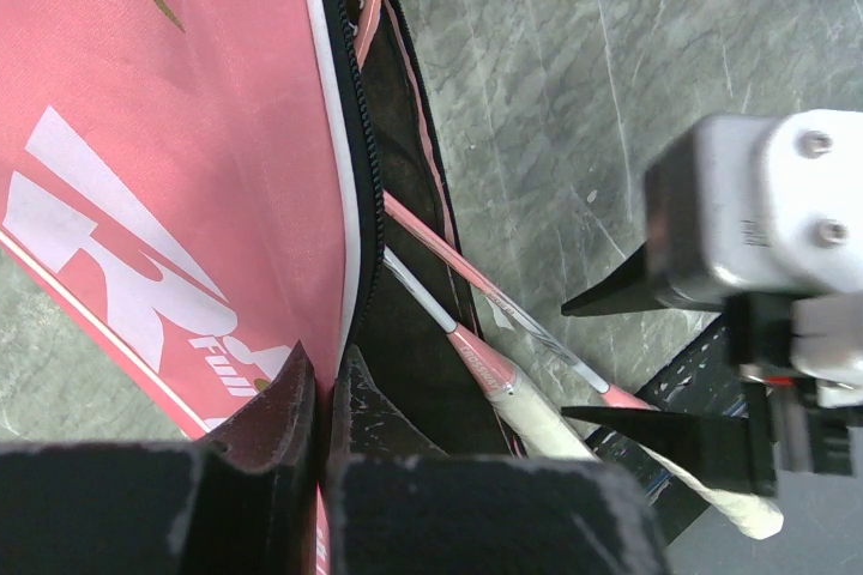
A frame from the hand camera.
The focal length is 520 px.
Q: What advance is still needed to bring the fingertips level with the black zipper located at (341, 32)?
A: Approximately 18 millimetres
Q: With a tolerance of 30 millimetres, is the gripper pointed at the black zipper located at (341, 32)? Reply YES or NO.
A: NO
